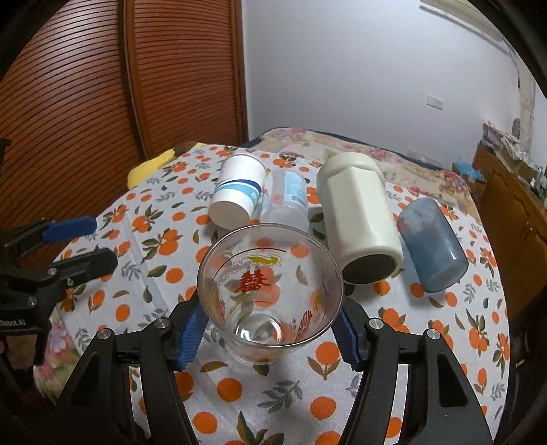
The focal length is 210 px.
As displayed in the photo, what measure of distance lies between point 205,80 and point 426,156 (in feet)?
6.673

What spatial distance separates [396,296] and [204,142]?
43.02 inches

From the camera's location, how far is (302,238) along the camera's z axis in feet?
0.356

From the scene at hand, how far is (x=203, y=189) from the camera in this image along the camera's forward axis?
1.096 feet

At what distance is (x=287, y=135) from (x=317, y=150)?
0.866ft

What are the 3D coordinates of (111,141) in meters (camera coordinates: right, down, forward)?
(-0.590, -0.322, 0.581)

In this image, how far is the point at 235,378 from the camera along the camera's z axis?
13.7 cm

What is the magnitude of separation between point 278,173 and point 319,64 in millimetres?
1965

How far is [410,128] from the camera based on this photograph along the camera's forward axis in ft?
4.922

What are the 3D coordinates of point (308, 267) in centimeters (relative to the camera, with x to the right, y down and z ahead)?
(2.2, 2.2, 11.0)

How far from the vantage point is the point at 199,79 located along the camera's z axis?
808 mm

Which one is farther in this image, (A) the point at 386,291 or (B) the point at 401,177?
(B) the point at 401,177

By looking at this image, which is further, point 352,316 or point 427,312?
point 427,312

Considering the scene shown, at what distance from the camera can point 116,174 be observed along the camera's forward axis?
0.655m

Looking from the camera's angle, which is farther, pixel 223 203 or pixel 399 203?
pixel 399 203

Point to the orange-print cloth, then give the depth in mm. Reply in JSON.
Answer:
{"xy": [239, 394], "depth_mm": 126}

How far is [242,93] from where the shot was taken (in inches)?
45.53

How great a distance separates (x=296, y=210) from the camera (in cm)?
21.2
